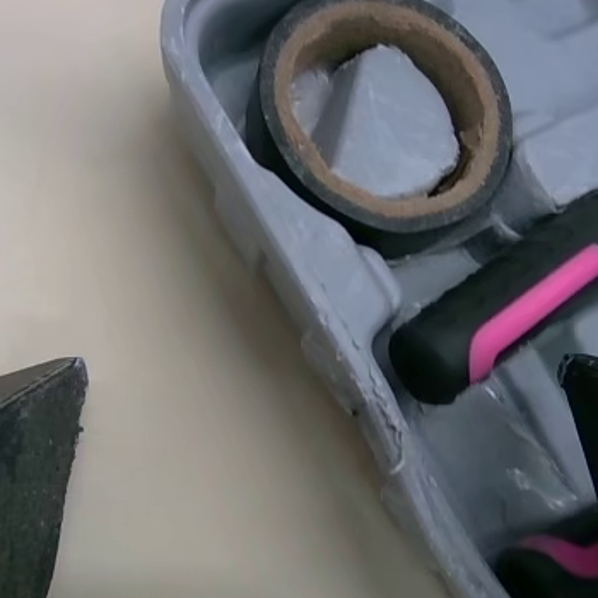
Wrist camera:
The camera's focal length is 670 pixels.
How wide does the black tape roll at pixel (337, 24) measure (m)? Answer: 0.044 meters
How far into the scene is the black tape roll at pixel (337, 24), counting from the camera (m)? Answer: 0.104 meters
